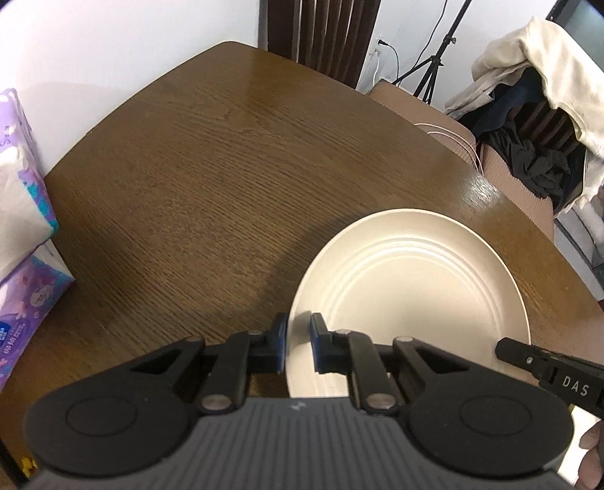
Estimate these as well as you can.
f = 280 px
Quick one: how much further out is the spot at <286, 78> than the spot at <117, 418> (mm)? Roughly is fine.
232

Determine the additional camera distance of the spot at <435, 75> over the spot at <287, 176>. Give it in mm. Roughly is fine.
795

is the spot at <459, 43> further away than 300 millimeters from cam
Yep

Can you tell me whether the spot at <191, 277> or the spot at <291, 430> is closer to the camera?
spot at <291, 430>

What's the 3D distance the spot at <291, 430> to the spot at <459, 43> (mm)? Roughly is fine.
1431

